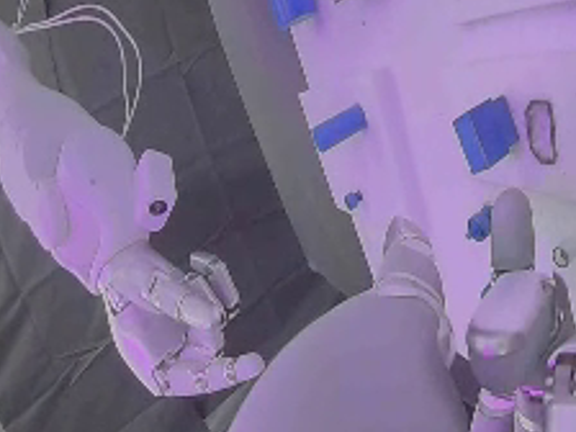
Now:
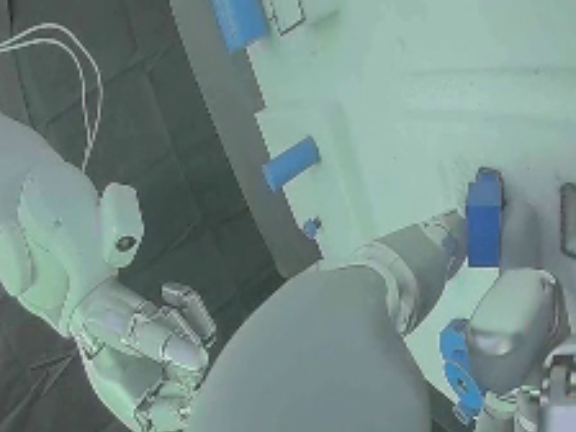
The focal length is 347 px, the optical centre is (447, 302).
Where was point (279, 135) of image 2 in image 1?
[325, 106]
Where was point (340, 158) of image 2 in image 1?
[387, 121]
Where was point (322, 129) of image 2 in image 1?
[370, 95]
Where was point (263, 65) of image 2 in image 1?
[309, 44]
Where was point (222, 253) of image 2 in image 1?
[253, 253]
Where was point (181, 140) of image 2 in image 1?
[215, 140]
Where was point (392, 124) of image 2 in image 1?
[442, 79]
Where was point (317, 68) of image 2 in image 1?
[367, 36]
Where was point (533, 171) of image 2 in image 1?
out of view
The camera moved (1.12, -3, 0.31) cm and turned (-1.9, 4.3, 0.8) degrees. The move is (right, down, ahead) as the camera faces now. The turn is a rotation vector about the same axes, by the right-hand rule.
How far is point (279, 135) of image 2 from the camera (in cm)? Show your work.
Same point in image 1: (325, 106)
Lens distortion: too large to triangulate
Depth ≈ 25.9 cm
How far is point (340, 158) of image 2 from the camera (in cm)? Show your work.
Same point in image 1: (387, 121)
Lens distortion: too large to triangulate
Depth ≈ 20.7 cm
